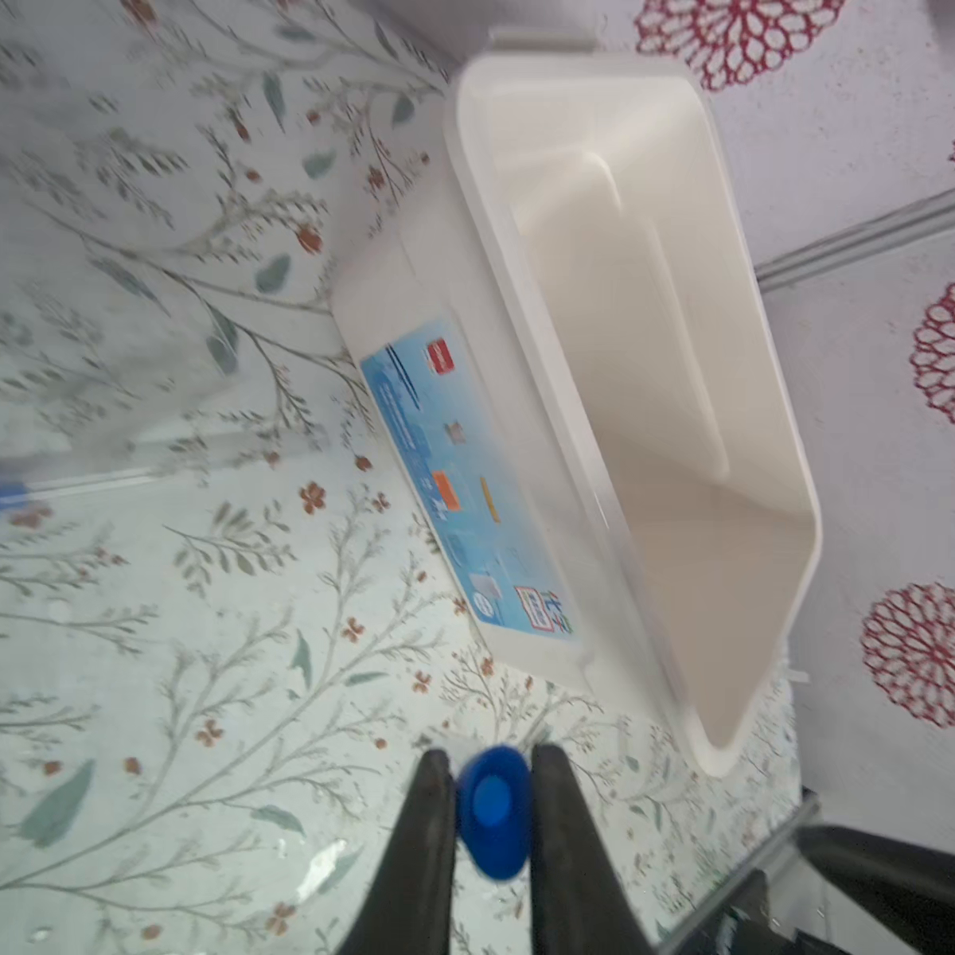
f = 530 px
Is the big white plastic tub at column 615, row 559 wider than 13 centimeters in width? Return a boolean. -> True
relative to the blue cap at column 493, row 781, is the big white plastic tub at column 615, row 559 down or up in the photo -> Up.
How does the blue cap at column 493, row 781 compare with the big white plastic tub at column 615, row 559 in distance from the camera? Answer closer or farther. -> Closer.
